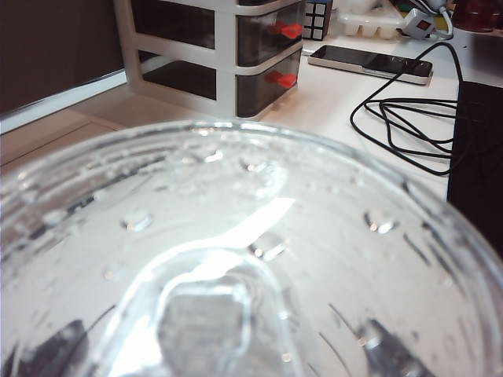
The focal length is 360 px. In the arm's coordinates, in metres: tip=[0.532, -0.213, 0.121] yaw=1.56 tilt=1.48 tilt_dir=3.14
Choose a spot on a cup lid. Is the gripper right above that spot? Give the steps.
Cup lid: at (236, 267)
Where the gripper would land: below the image
Error right in the image ≈ -0.006 m
Error up in the image ≈ 0.089 m
Image right, in the arm's axes = (cos(yaw), sin(yaw)) = (cos(1.56), sin(1.56)) = (0.011, 1.000)
Image up, in the arm's axes = (-sin(yaw), cos(yaw)) = (-1.000, 0.011)
Move = error right × image right + error up × image up = -0.006 × (0.011, 1.000) + 0.089 × (-1.000, 0.011) = (-0.089, -0.005) m
New position = tip + move = (0.532, -0.213) + (-0.089, -0.005) = (0.443, -0.218) m
Distance to move = √((-0.089)² + (-0.005)²) = 0.089 m
Lined up (within 0.02 m)? 0.089 ≥ 0.02, so no
